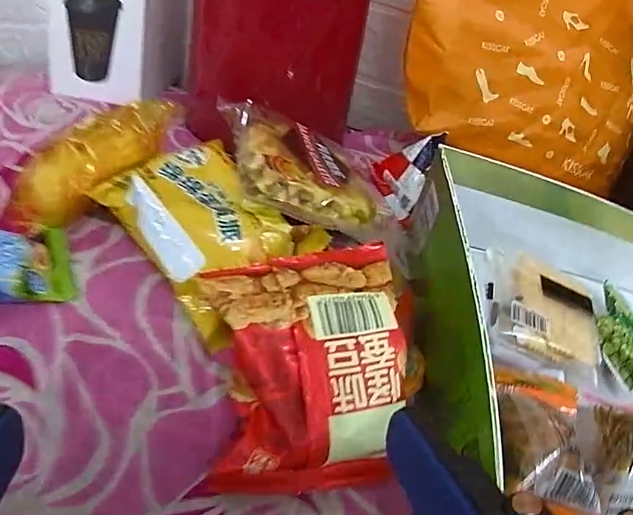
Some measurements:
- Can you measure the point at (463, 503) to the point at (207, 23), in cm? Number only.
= 33
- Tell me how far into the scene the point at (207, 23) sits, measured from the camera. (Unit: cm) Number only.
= 29
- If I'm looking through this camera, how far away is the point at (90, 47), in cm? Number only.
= 32
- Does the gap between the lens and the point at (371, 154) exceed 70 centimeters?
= No.
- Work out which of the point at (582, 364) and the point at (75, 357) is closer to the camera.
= point at (75, 357)
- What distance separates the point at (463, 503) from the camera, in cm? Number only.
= 8
